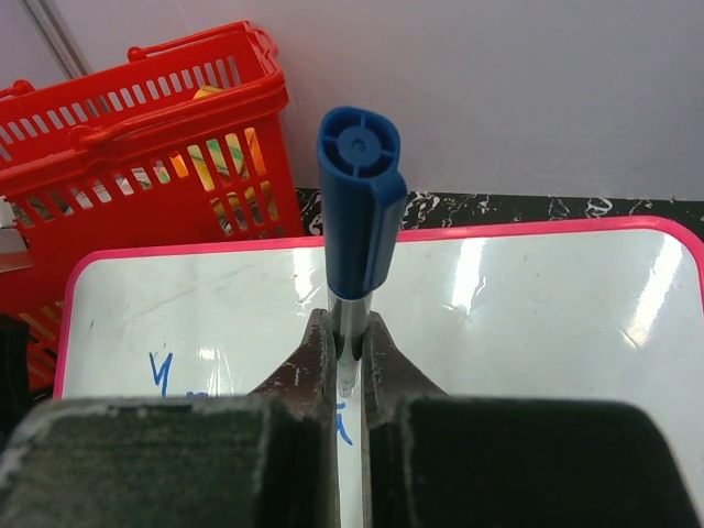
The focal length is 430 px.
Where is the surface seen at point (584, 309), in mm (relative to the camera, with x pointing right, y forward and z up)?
(102, 192, -18)

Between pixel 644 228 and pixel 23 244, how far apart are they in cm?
31.9

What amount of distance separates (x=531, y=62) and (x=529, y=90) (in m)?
0.03

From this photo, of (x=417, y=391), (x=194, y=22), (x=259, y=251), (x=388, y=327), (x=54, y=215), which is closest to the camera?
(x=417, y=391)

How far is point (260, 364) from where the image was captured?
228 millimetres

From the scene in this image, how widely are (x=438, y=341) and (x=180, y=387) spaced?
0.14 metres

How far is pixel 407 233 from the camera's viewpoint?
222 millimetres

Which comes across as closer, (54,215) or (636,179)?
(54,215)

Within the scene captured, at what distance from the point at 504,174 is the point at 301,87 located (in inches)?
11.34

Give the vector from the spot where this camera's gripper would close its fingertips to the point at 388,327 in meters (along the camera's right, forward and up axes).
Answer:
(0.018, 0.064, -0.010)

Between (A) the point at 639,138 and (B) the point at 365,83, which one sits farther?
(B) the point at 365,83

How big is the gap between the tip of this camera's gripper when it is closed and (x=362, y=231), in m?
0.09

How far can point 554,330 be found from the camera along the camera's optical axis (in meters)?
0.19

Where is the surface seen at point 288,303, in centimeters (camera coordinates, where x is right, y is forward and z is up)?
(-3.6, 23.2, -1.8)

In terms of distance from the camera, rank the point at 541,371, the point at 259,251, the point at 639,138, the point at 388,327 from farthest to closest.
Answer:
the point at 639,138 → the point at 259,251 → the point at 388,327 → the point at 541,371

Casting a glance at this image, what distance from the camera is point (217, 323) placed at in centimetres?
24.1

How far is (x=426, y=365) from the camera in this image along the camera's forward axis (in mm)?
204

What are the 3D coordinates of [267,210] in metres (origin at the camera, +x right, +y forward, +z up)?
(-0.082, 0.400, 0.054)

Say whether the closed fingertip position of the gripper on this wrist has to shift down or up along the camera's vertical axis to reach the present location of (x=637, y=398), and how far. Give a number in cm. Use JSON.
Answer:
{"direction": "down", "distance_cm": 3.6}

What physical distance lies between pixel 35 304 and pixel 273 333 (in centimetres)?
28.7

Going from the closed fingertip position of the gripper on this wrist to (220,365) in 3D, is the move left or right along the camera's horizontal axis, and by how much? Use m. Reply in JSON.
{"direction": "left", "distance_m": 0.072}

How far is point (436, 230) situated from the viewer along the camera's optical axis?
21.8 cm

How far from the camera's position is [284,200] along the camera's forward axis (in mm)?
395

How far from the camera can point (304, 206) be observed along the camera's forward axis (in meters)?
0.65

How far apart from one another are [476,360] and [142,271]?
203mm

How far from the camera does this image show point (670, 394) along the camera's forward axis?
17.8cm

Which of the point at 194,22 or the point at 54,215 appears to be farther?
the point at 194,22
